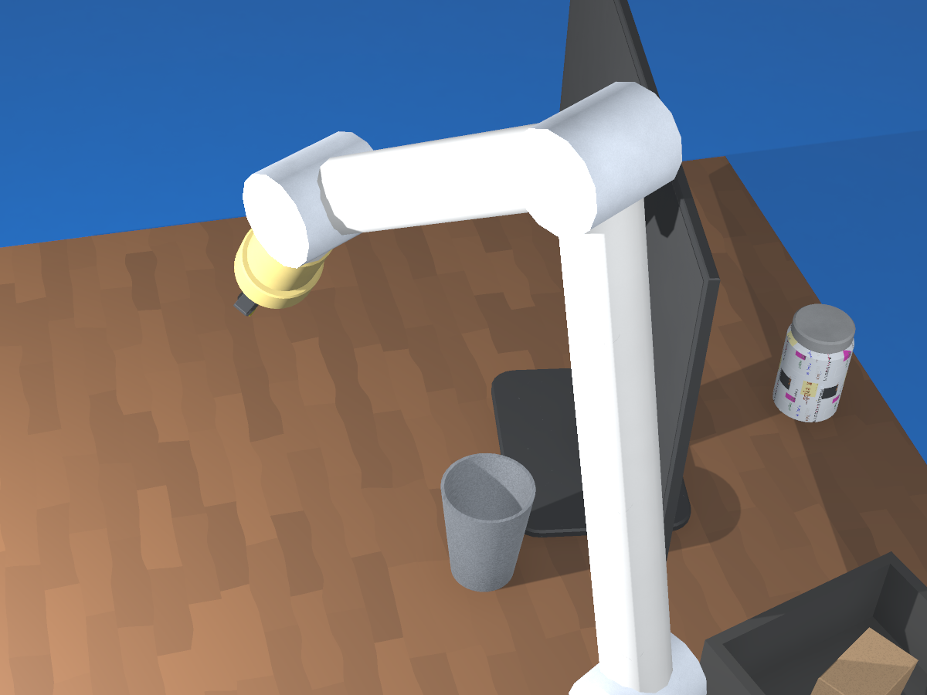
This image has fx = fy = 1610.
[request] Of the spot at 830,210 and the spot at 589,62, is the latter farther from the camera? Answer in JSON.
[reply] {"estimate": false}
[request] Of the spot at 70,86 and the cup seen at 487,499, is the latter farther from the camera? Answer in JSON.
[reply] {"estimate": false}
[request] Of the spot at 889,387 and the jar seen at 814,363, is the latter farther from the camera? Answer in JSON.
[reply] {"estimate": false}
[request] depth from camera for the spot at 925,631
[meters] Answer in JSON.
[reply] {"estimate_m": 1.36}
[request] The spot at 76,663 — depth? [meters] Answer in JSON.
[reply] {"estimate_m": 1.36}
[request] Estimate the camera's range to the spot at 713,689. [meters] Answer in JSON.
[reply] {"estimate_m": 1.32}
[request] Now find how far the jar seen at 814,363 is from the cup seen at 487,499. [meters] Answer in JSON.
[reply] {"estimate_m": 0.36}
